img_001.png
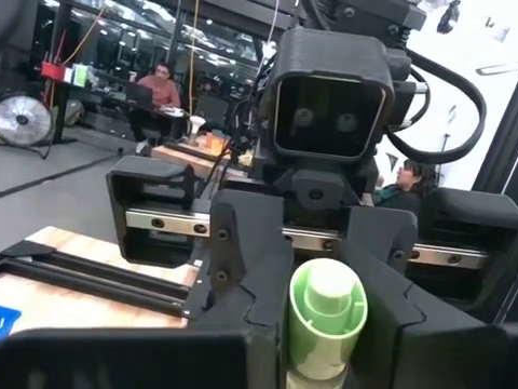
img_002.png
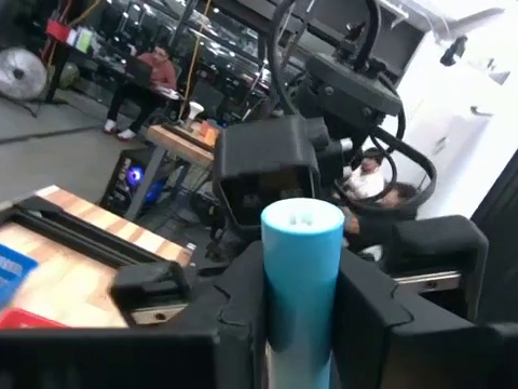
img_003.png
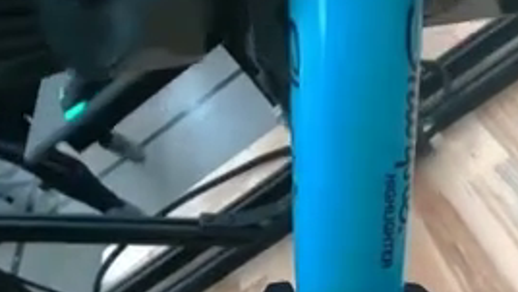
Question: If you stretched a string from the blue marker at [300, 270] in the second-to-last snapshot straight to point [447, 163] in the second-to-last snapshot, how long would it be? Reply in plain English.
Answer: Somewhere around 4.238 meters.

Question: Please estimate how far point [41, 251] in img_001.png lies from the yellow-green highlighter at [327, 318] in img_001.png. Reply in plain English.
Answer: ~0.709 meters

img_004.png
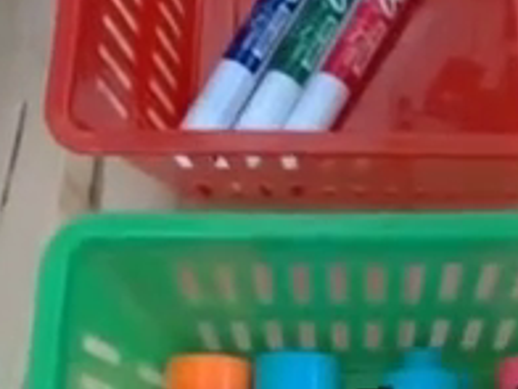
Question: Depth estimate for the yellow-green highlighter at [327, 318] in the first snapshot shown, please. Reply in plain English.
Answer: Roughly 0.071 meters.

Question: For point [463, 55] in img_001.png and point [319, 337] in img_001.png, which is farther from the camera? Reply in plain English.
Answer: point [463, 55] in img_001.png

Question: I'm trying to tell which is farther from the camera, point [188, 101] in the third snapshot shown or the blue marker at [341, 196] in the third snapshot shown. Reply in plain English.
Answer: Point [188, 101] in the third snapshot shown is further.

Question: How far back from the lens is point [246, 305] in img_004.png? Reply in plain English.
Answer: Roughly 0.168 meters.

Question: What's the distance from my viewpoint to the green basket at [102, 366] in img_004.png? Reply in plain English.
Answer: I'd say 0.160 meters.

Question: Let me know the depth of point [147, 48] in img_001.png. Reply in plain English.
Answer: Somewhere near 4.214 meters.

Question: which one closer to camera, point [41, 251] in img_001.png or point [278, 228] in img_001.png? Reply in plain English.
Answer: That would be point [278, 228] in img_001.png.

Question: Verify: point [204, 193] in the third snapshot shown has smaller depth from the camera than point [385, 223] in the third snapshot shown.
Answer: No.

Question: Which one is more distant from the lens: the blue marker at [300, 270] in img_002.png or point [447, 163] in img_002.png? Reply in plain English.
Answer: Point [447, 163] in img_002.png is the farther one.

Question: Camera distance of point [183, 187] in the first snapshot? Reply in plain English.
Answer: 0.162 meters from the camera.

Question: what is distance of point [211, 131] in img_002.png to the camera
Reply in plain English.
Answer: I'd say 2.237 meters.

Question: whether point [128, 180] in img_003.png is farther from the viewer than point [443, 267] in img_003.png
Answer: Yes.

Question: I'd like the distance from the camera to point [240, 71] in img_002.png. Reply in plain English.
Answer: About 4.356 meters.

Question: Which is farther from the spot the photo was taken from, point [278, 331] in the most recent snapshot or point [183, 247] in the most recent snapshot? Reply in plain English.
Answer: Point [278, 331] in the most recent snapshot.

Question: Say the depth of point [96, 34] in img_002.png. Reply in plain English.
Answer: Somewhere near 3.896 meters.

